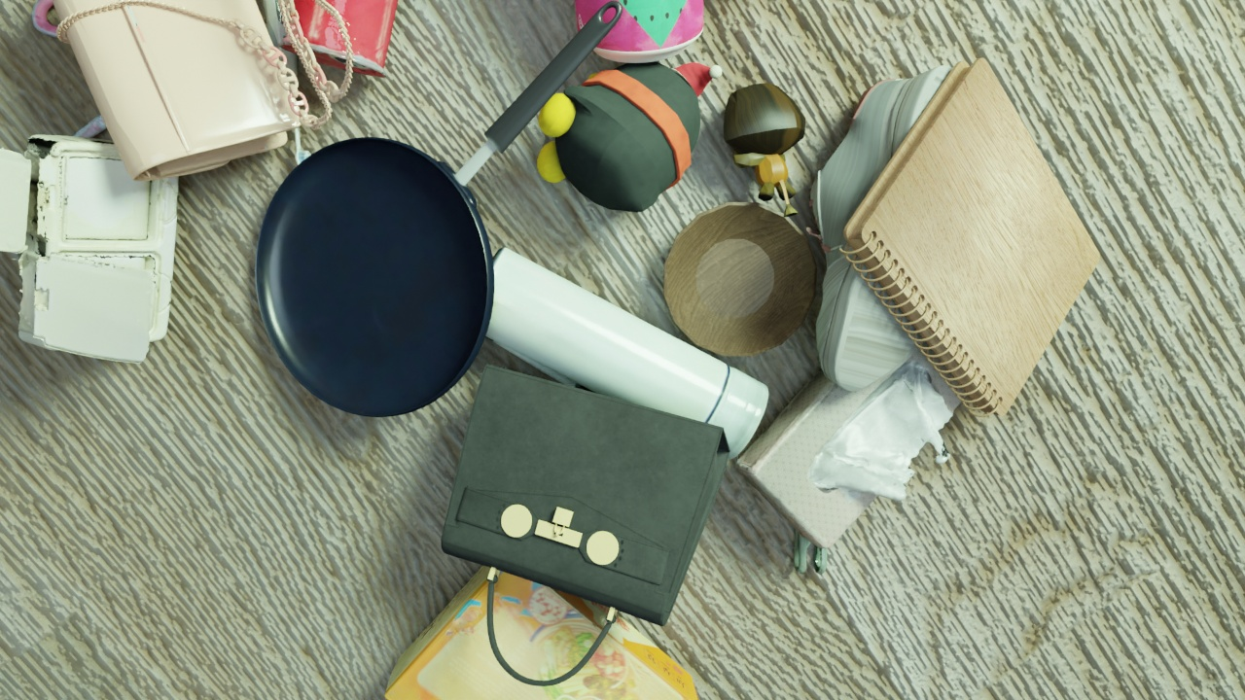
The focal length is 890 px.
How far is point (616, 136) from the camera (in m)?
0.586
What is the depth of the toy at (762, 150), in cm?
65.6
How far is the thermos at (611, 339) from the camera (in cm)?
67.0
